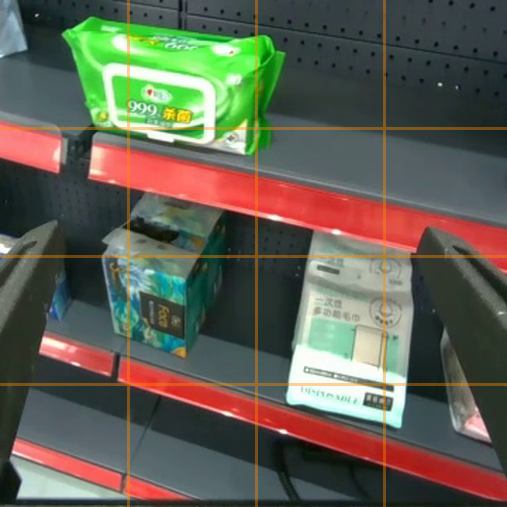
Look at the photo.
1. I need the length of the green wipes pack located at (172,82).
roughly 18.9 cm
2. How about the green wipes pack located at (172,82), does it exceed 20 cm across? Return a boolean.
false
